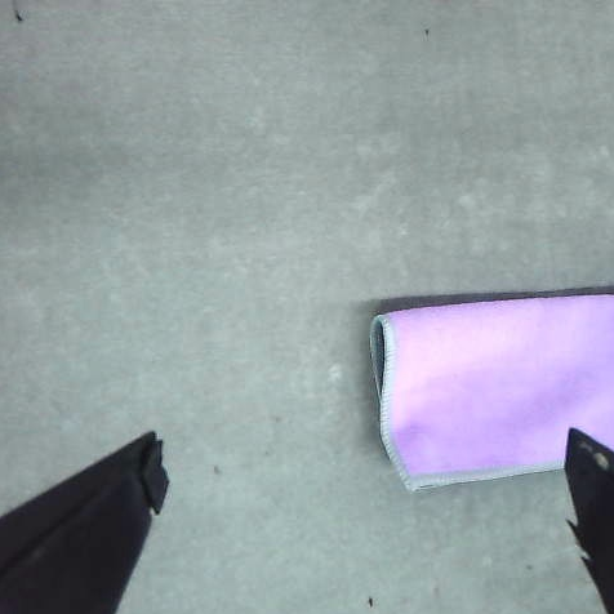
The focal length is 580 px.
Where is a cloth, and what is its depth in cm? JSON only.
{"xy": [484, 383], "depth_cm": 37.3}
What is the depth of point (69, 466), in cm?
30.4
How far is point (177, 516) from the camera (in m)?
0.321
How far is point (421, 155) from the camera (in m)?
0.384
